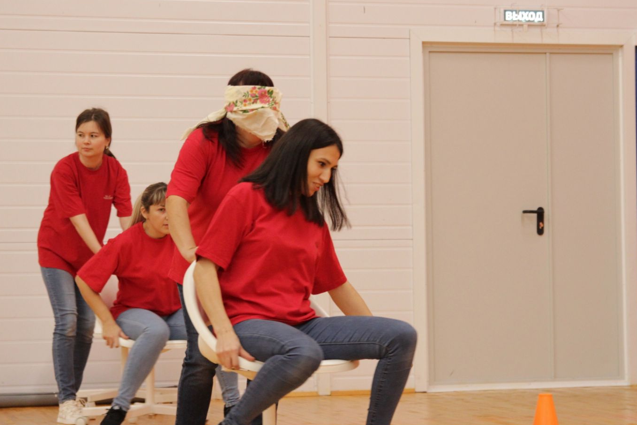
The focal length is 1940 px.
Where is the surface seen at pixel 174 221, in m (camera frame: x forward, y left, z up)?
(6.35, 0.47, -0.03)

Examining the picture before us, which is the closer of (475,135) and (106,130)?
(106,130)

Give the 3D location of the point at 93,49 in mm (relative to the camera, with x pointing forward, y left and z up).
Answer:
(11801, 1370, 989)

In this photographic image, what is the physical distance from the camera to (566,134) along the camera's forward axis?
506 inches

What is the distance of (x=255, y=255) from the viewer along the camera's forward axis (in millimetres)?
5708

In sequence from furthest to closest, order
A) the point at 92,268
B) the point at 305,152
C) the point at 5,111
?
1. the point at 5,111
2. the point at 92,268
3. the point at 305,152

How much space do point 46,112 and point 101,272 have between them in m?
2.77

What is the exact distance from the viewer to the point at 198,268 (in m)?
5.66

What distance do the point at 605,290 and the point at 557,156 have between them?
944 millimetres

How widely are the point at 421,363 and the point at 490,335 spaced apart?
60 cm

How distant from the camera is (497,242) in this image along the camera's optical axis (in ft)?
41.4

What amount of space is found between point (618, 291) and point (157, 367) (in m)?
3.19

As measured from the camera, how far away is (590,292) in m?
12.8

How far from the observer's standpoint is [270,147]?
6.57 m

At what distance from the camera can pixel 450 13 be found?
1256 cm

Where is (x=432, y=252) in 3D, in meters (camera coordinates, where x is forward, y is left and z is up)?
(12.47, -0.73, -0.25)

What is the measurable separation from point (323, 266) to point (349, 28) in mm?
6297

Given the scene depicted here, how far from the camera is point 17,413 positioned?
34.2 feet

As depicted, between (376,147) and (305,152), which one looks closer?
(305,152)

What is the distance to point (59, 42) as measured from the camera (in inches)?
462

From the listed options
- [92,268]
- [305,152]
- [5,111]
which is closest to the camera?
[305,152]

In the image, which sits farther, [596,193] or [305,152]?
[596,193]

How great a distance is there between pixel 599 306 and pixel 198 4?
3.33 metres
